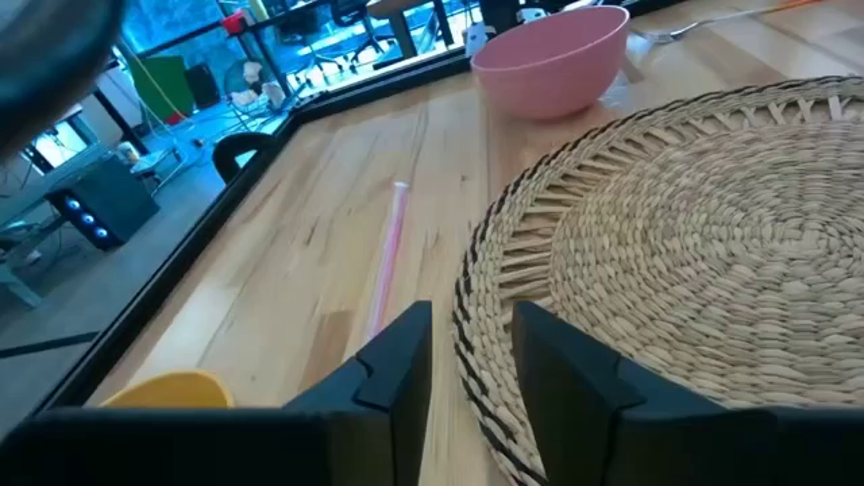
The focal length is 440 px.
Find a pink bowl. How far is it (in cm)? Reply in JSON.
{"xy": [547, 66], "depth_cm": 38.7}
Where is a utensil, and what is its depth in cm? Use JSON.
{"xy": [664, 38], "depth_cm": 52.0}
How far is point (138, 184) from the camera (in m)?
3.218
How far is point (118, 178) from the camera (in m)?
3.083
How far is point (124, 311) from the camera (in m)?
0.411
